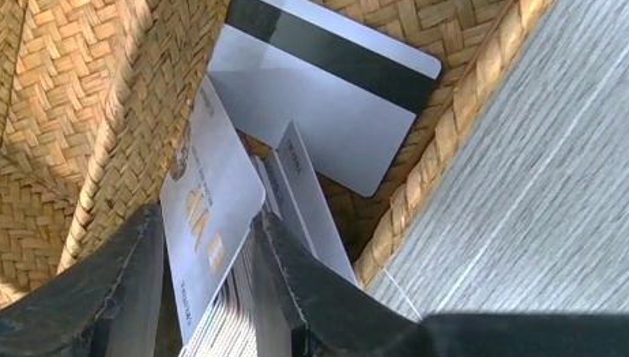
Depth reading at the point at [326, 36]? [inches]
7.8 inches
What's the camera's distance to the point at [90, 352]? [inches]
2.6 inches
Between the point at [512, 184] and the point at [613, 79], what's the distance? [inches]
1.6 inches
Let me know the depth of the point at [4, 162]. [inches]
10.3 inches
Tell me how far into the scene the point at [298, 271] sits, measured from the camera. [inches]
4.1 inches
